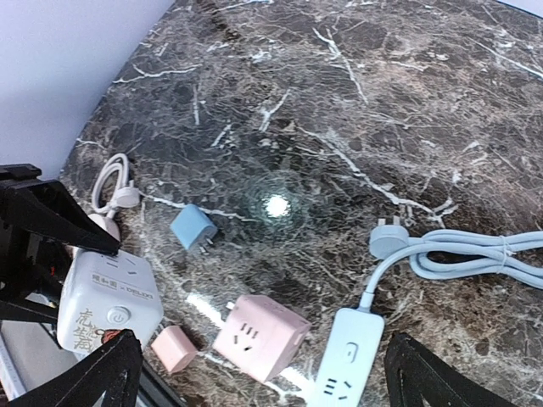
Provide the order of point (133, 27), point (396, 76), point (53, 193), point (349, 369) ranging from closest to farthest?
point (53, 193), point (349, 369), point (396, 76), point (133, 27)

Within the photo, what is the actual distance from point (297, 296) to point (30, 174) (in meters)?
0.26

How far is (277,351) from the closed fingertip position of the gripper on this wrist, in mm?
142

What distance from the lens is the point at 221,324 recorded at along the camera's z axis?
30.7 cm

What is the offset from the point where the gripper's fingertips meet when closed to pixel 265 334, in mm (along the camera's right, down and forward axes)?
(1, 56, 132)

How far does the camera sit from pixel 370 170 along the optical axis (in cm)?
29.0

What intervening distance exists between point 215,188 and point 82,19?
0.57 meters

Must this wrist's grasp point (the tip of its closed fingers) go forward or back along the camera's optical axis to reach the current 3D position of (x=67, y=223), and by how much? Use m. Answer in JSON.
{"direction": "forward", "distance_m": 0.057}

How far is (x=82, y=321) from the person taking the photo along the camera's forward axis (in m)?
0.13

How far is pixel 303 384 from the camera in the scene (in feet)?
0.83

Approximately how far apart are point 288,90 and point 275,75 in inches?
1.57

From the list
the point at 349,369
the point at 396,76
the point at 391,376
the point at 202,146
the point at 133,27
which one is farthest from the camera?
the point at 133,27

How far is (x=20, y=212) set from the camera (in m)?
0.13

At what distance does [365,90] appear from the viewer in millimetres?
319

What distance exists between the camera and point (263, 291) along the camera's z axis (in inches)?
11.81

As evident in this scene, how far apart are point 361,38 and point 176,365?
477 mm

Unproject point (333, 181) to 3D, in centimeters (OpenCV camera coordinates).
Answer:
(7.5, -2.5, 30.4)

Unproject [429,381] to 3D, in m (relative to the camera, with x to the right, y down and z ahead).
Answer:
(0.047, 0.051, 0.063)

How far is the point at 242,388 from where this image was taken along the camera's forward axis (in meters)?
0.28

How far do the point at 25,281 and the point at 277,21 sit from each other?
1.606 feet

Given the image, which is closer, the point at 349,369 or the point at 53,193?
the point at 53,193

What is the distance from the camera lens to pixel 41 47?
1.484 ft

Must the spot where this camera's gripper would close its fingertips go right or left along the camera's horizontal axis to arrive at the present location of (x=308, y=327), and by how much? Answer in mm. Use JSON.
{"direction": "right", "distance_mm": 42}

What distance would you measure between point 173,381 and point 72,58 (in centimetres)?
69.5

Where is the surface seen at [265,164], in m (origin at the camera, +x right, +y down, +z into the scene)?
(0.002, -0.047, 0.344)

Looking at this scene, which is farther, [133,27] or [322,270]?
[133,27]

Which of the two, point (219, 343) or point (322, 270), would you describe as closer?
point (219, 343)
